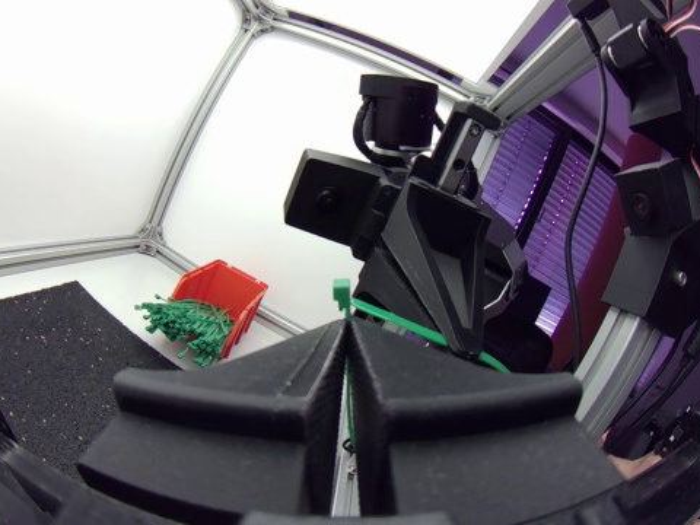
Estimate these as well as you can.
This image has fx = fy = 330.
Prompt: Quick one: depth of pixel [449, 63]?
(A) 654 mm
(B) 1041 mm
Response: (A) 654 mm

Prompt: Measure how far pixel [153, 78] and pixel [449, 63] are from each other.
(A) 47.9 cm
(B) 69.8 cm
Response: (B) 69.8 cm

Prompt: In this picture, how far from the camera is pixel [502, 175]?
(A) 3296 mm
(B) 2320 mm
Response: (B) 2320 mm

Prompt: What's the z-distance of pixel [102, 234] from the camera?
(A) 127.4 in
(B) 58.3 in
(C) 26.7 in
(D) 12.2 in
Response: (C) 26.7 in

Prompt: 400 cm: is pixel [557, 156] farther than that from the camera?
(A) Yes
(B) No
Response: (B) No

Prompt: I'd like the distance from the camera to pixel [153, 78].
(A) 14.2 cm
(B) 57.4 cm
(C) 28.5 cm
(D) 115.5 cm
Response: (B) 57.4 cm

